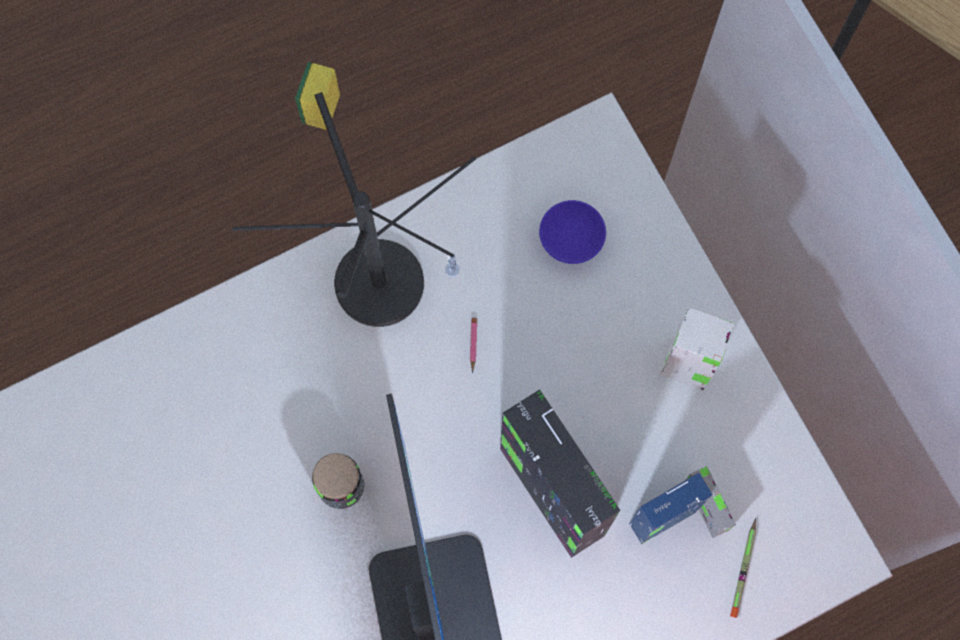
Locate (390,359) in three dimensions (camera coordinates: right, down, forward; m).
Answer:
(-0.136, 0.060, 2.412)

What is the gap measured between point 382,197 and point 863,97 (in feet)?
3.57

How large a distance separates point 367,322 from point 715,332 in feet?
1.75

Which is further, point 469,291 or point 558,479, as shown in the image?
point 469,291

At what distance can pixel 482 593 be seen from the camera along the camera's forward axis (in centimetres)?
231.2

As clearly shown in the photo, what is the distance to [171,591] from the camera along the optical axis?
7.621ft

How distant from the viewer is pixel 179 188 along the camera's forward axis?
3473 mm

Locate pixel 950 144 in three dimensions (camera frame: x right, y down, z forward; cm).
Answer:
(103.5, -38.6, 350.0)

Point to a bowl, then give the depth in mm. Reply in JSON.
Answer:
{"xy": [572, 232], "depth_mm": 2459}

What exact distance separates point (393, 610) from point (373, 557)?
0.08 m

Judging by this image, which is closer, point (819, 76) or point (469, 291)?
point (819, 76)

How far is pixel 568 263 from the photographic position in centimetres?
242.3

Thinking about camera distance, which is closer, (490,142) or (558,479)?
(558,479)

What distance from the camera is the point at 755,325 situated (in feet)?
10.12

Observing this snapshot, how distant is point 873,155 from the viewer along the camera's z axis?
2.17 meters

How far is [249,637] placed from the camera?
2306 millimetres

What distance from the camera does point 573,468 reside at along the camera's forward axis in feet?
6.86

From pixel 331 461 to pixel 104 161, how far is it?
4.823ft
